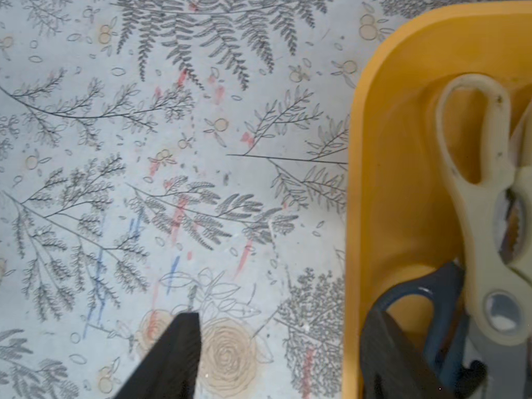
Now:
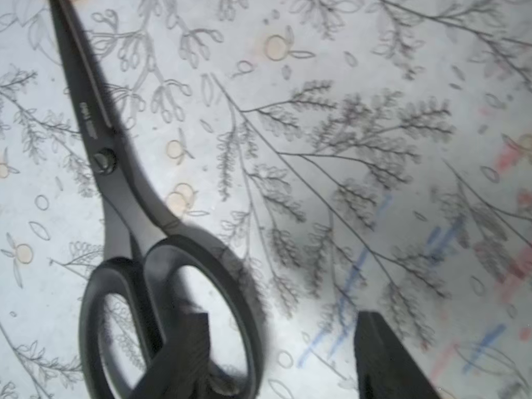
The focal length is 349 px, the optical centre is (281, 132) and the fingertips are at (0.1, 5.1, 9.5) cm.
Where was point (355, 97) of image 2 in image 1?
[75, 170]
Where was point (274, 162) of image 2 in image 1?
[43, 223]
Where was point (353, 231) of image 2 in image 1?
[92, 242]
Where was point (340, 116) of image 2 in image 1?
[71, 183]
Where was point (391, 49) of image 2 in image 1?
[86, 139]
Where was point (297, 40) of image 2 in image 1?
[41, 154]
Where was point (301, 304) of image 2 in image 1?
[76, 298]
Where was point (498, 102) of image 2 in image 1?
[141, 143]
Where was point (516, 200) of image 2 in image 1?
[163, 187]
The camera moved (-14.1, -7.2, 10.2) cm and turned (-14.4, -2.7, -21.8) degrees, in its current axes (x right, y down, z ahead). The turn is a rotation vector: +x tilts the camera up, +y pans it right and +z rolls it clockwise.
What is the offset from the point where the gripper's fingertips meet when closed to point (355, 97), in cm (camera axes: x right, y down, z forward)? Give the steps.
In image 1: (75, 170)
Lens distortion: small
With the camera's turn undone = (75, 170) rotated by (14.4, 2.7, 21.8) degrees = (107, 7)
Disparity in x = 107 - 355 = -248 px
Pixels from centre = 107 - 281 = -174 px
Depth = (focal length * move right - pixels from centre * move ahead) / disparity = (349 * (-14.1) - (-174) * 10.2) / (-248) = (-4920.9 - (-1774.8)) / (-248) = -3146.1 / (-248) = 12.7 cm
Right of the camera = (x - centre x) * depth / focal length = (355 - 281) * 12.7 / 349 = 2.7 cm
Down from the camera = (y - centre y) * depth / focal length = (97 - 132) * 12.7 / 349 = -1.3 cm
From the fingertips = (right, down, depth) - fingertips = (2.7, -1.3, 12.7) - (0.1, 5.1, 9.5) = (2.6, -6.4, 3.2) cm
Between the fingers? no
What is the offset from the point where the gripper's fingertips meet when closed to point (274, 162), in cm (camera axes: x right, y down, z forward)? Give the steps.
In image 1: (43, 223)
Lens distortion: small
With the camera's turn undone = (43, 223) rotated by (14.4, 2.7, 21.8) degrees = (67, 46)
Disparity in x = 67 - 274 = -207 px
Pixels from centre = 67 - 281 = -214 px
Depth = (focal length * move right - pixels from centre * move ahead) / disparity = (349 * (-14.1) - (-214) * 10.2) / (-207) = (-4920.9 - (-2182.8)) / (-207) = -2738.1 / (-207) = 13.2 cm
Right of the camera = (x - centre x) * depth / focal length = (274 - 281) * 13.2 / 349 = -0.3 cm
Down from the camera = (y - centre y) * depth / focal length = (162 - 132) * 13.2 / 349 = 1.1 cm
From the fingertips = (right, down, depth) - fingertips = (-0.3, 1.1, 13.2) - (0.1, 5.1, 9.5) = (-0.4, -4.0, 3.7) cm
Between the fingers? no
